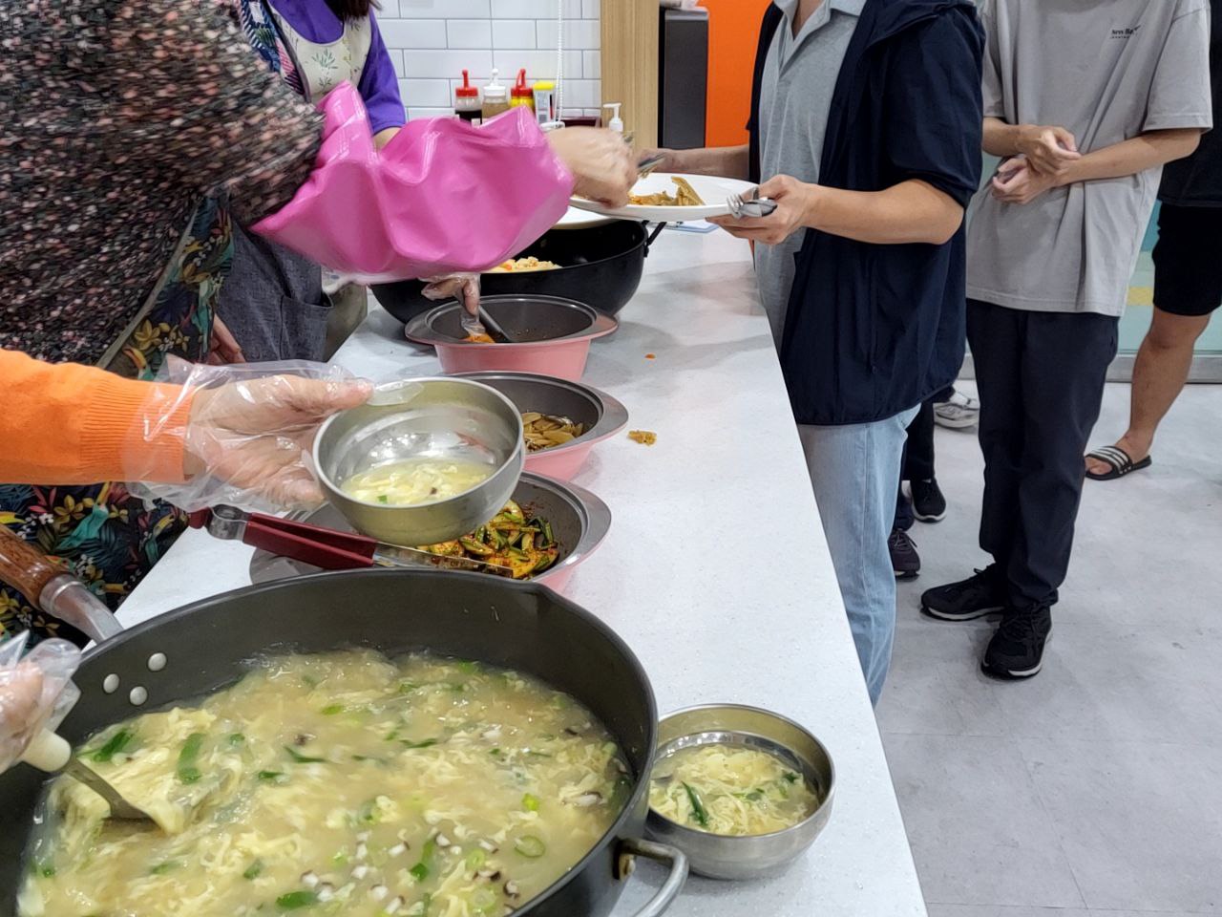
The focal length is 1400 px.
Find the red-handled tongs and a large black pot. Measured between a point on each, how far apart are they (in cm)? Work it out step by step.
Red-handled tongs: at (324, 543), depth ≈ 98.9 cm
Large black pot: at (579, 276), depth ≈ 154.2 cm
Difference across the image ≈ 30.8 cm
Depth difference = 154.2 - 98.9 = 55.3 cm
Distance = √(difference across the image² + depth difference²) = √(30.8² + 55.3²) = 63.3 cm
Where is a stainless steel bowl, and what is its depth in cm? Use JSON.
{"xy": [529, 494], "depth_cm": 111.7}
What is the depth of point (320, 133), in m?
1.070
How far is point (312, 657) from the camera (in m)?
0.945
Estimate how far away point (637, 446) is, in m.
1.346
